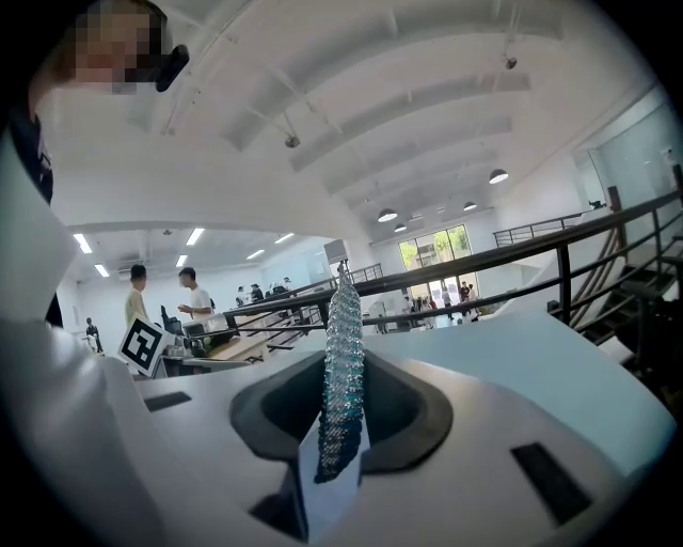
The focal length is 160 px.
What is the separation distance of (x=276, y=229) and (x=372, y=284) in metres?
2.578

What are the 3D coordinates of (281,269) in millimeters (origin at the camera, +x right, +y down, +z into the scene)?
(-2572, -71, 6338)

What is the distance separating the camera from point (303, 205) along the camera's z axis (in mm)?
3675

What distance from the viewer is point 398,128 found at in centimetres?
275.0

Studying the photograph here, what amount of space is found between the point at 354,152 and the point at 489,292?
660.7cm

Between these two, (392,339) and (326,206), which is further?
(326,206)

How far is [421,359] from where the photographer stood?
0.485 metres

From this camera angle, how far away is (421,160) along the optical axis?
377.7 cm

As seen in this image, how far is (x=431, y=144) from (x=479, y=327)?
15.765ft

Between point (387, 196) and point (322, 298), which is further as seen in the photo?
point (387, 196)

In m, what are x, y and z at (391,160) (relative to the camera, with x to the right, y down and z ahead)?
(1.293, -3.028, 3.794)

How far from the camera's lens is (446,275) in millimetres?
693

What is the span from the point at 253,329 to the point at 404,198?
6.201 meters

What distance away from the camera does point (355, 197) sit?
5265mm

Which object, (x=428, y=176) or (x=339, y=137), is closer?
(x=339, y=137)

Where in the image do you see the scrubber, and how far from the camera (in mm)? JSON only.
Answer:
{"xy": [345, 374], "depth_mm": 81}

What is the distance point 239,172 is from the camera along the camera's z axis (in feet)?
7.168

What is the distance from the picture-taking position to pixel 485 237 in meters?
5.285
